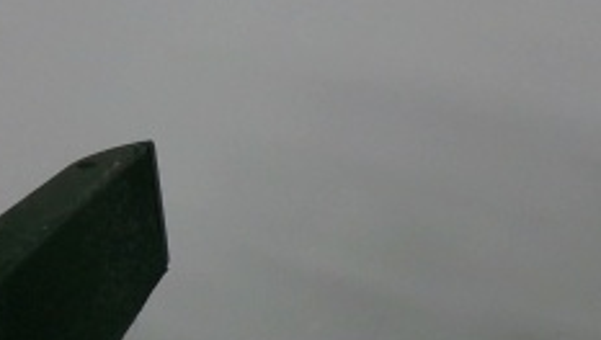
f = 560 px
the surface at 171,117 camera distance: 0.168 m.
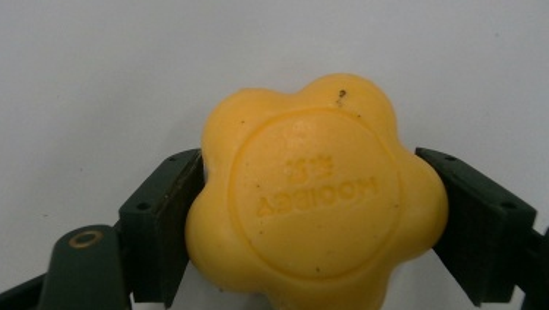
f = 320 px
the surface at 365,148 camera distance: 0.063 m.
